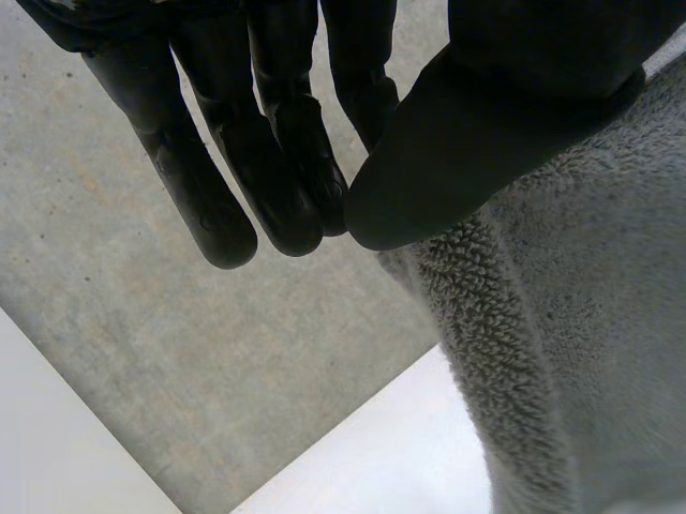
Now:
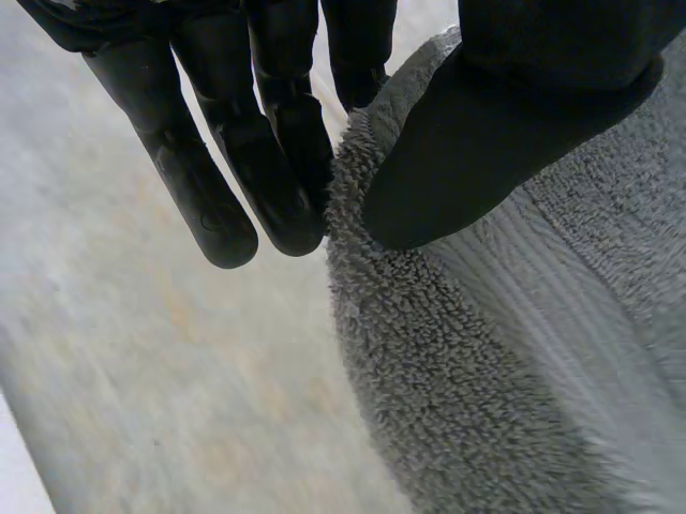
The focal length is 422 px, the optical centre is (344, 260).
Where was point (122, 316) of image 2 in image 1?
[50, 194]
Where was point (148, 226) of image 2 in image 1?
[59, 116]
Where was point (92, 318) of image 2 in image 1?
[23, 196]
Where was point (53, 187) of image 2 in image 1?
out of view
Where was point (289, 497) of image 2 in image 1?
[200, 320]
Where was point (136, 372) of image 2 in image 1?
[70, 238]
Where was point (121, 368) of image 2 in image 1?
[57, 236]
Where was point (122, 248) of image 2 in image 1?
[38, 136]
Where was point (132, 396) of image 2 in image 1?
[70, 256]
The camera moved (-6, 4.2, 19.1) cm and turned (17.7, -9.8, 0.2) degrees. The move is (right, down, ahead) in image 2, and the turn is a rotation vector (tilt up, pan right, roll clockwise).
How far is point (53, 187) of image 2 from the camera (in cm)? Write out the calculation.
In image 1: out of view, so can't triangulate
Depth by eye ≈ 57.9 cm
